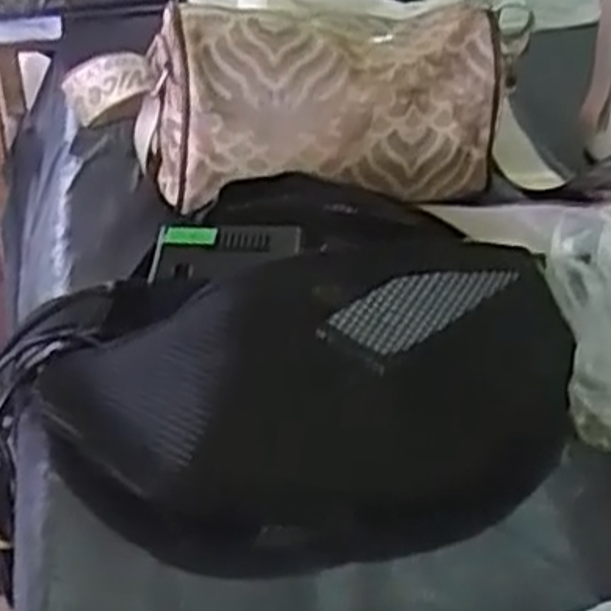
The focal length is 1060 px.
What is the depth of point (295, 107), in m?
0.664
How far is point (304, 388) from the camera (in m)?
0.478
